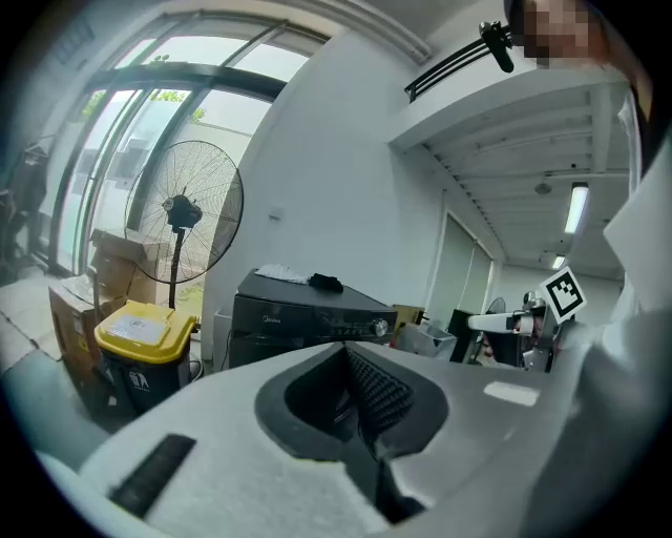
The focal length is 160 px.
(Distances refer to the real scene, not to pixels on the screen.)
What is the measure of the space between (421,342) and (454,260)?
176.8 centimetres

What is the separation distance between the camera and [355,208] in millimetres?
1369

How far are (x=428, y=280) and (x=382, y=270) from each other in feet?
2.829

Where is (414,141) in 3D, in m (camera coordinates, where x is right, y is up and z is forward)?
(0.791, 1.310, 1.301)

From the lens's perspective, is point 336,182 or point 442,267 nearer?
point 336,182

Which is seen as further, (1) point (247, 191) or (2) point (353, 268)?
(2) point (353, 268)

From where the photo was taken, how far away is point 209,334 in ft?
3.129

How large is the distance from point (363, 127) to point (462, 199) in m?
1.978

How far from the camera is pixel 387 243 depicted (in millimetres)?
1568

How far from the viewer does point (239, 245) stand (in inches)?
40.26

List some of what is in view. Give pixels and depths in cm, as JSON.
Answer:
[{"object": "machine", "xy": [303, 311], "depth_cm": 43.5}]

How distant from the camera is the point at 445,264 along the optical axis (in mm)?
2282

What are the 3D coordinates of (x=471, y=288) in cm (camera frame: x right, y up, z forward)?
(311.4, -50.6, 303.2)

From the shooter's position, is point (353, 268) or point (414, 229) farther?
point (414, 229)

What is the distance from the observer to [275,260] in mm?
1145

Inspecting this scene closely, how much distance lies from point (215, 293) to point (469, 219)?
12.272ft

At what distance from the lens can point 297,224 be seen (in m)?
1.181

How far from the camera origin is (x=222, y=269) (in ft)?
3.210
